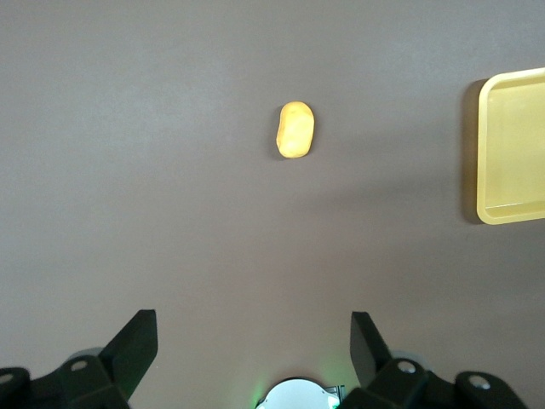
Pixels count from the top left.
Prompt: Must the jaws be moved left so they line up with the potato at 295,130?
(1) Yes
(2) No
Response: 2

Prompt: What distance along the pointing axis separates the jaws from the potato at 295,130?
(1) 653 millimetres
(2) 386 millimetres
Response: 2

